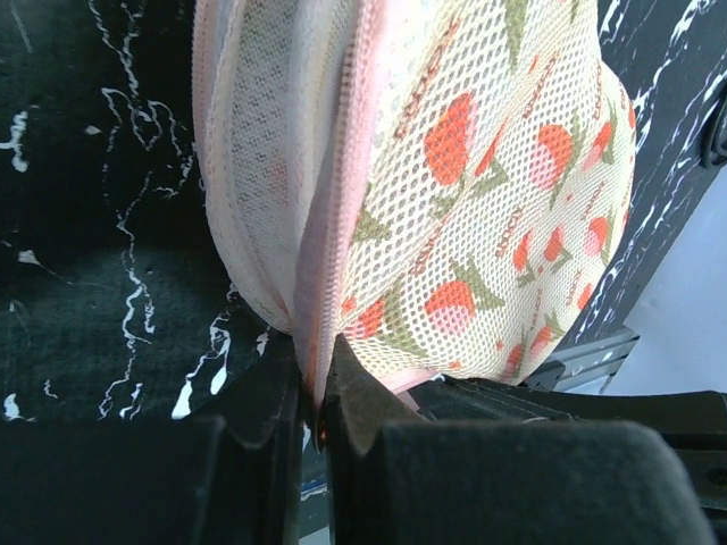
Question: need distance pixel <290, 145> to pixel <223, 340>
In inches, please.
Answer: It's about 5 in.

Question: Is pixel <223, 340> nearer the camera than pixel <576, 242> is? Reply YES or NO.
Answer: YES

Question: which is deeper pixel <578, 83> or pixel <274, 186>
Answer: Pixel <578, 83> is deeper.

